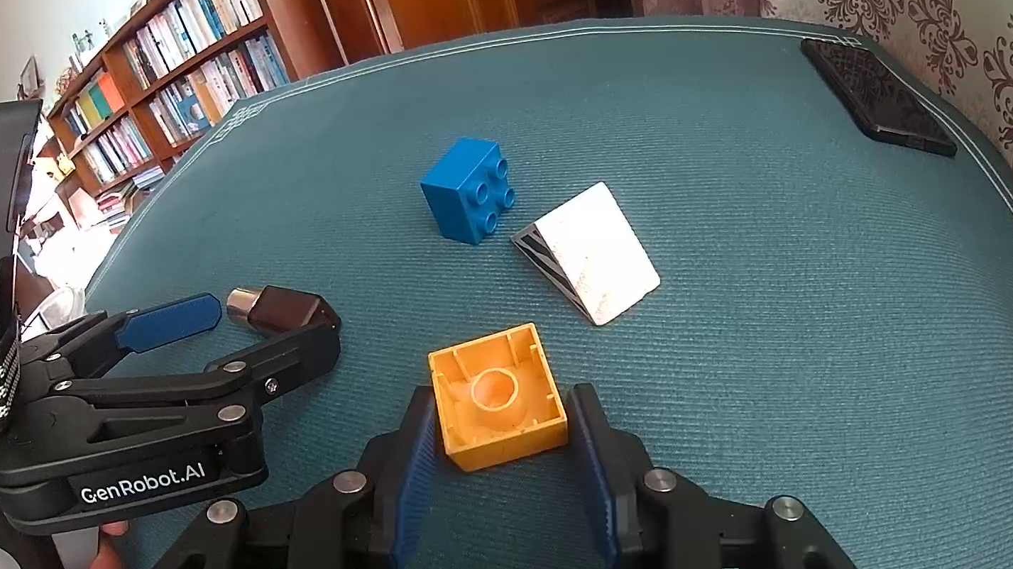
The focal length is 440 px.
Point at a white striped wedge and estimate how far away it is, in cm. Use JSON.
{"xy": [596, 264], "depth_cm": 14.1}
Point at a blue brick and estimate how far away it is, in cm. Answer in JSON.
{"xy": [468, 201], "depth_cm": 16.4}
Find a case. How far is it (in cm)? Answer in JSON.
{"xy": [280, 307], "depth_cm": 15.7}
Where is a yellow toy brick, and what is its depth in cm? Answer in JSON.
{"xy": [500, 396], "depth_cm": 11.8}
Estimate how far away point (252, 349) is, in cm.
11.7
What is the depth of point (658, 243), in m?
0.16
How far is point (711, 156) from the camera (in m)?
0.19
